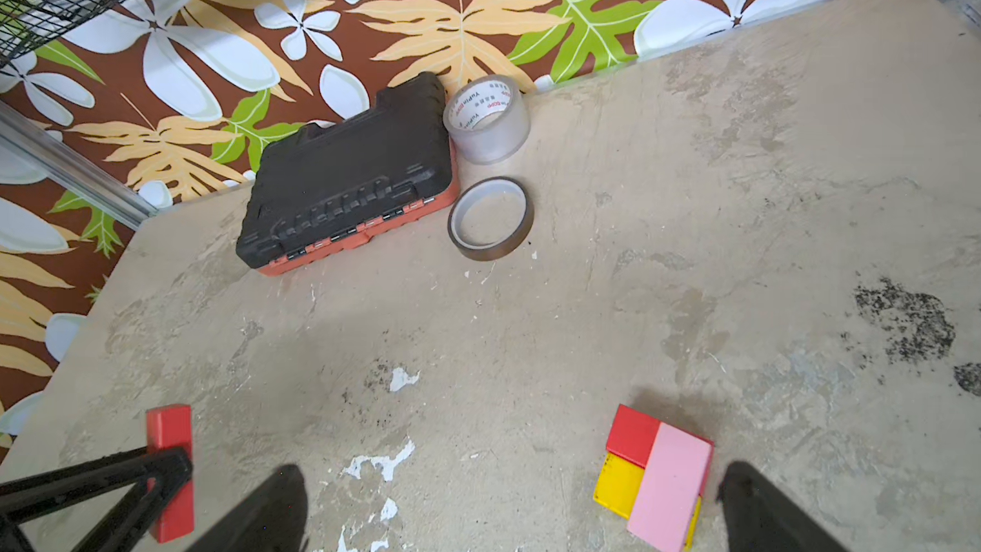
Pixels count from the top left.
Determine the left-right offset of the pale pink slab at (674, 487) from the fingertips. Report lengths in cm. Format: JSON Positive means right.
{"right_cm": 9.5}
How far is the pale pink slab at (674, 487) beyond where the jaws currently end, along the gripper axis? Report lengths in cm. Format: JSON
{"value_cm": 10.0}
